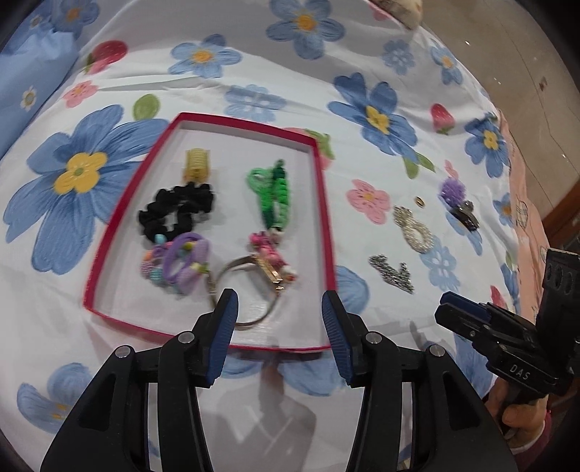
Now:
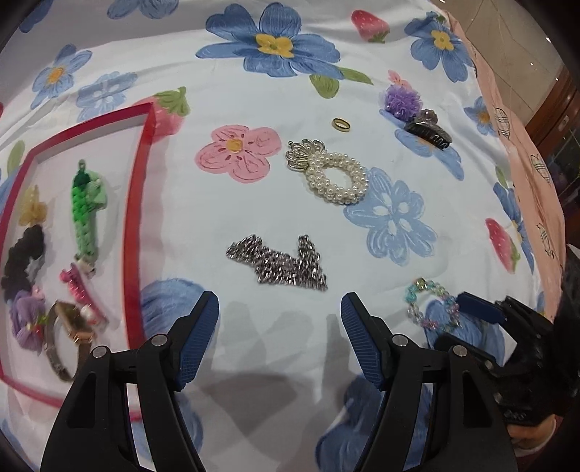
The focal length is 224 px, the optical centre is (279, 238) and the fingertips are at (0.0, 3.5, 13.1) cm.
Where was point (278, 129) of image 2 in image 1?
[389, 195]
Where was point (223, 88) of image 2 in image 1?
[353, 148]
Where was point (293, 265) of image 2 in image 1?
[399, 276]
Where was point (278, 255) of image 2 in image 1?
[392, 269]
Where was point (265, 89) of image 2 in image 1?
[379, 160]
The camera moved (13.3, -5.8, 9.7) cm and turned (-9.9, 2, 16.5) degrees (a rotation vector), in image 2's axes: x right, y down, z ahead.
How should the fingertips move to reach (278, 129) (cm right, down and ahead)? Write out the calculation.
Same point in image 1: (389, 195)
Lens distortion: too large to triangulate
Depth ~ 21.7 cm
Right of the camera ~ -0.1 cm
Down from the camera ~ -11.5 cm
Offset = (right, down, depth) - fingertips = (-0.1, -11.5, 21.7) - (0.0, 3.5, 13.1) = (-0.1, -15.0, 8.6) cm
Between the fingers? no
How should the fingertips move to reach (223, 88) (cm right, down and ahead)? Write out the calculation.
Same point in image 1: (353, 148)
Lens distortion: too large to triangulate
Depth ~ 23.5 cm
Right of the camera ~ -7.3 cm
Down from the camera ~ -19.4 cm
Offset = (right, down, depth) - fingertips = (-7.3, -19.4, 23.5) - (0.0, 3.5, 13.1) = (-7.3, -22.9, 10.4) cm
Between the fingers? no
